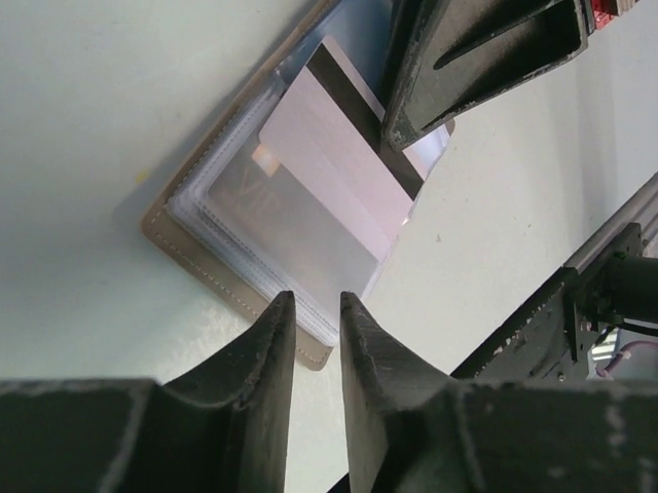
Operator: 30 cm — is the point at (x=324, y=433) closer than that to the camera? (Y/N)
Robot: Y
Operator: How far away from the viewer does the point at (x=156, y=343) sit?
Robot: I'd say 15.0 cm.
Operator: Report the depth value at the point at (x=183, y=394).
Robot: 6.8 cm or so.
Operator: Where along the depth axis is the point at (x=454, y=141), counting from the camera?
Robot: Close to 26.1 cm.
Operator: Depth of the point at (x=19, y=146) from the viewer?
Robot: Roughly 12.0 cm from the viewpoint.
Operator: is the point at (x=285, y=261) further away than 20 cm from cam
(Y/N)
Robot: N
